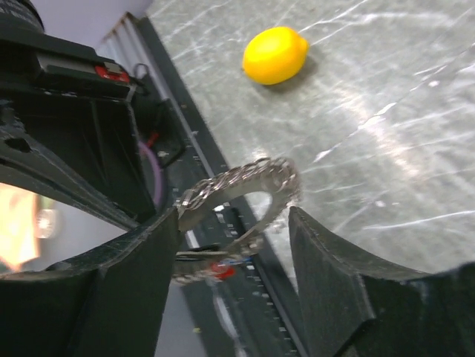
### Which way must you shift to be aligned with the lemon @ x=276, y=53: left or right?
Right.

### Is the lemon @ x=276, y=53 still farther away than 150 millimeters along the line the tool tip is pointing? Write 1 for yes and 0 for no.
1

